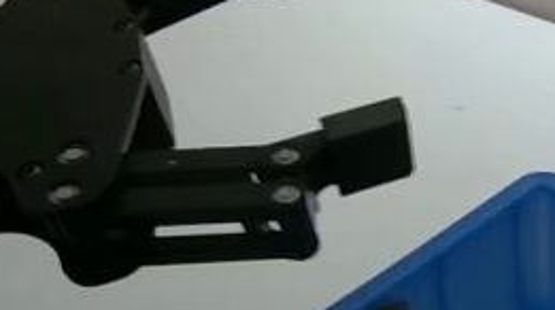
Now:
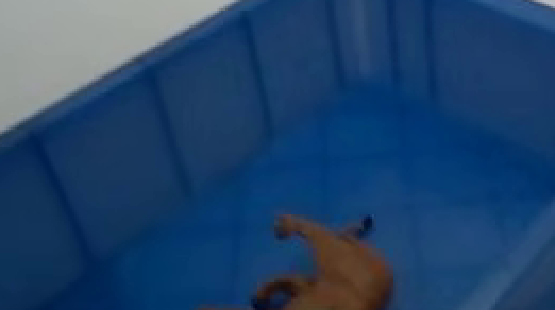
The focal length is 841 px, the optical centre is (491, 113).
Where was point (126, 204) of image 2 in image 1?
out of view
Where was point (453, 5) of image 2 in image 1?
out of view
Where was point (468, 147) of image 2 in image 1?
out of view
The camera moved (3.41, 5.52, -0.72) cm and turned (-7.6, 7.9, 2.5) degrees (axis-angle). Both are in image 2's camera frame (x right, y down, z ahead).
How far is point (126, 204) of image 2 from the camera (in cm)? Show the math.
In image 1: out of view, so can't triangulate
Depth by eye ≈ 32.5 cm
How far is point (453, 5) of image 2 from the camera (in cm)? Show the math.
In image 1: out of view, so can't triangulate
Depth by eye ≈ 35.7 cm
